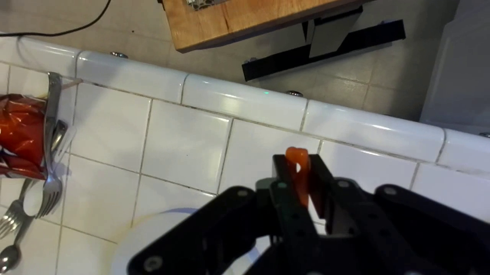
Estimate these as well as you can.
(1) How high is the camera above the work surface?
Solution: ~350 mm
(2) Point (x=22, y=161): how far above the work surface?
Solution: ~45 mm
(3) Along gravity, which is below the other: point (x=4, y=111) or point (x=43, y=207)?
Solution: point (x=43, y=207)
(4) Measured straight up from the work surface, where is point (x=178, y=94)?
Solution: ~0 mm
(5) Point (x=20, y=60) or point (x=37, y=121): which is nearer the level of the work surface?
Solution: point (x=20, y=60)
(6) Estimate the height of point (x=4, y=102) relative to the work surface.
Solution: ~34 mm
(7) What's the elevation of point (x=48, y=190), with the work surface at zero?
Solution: ~19 mm
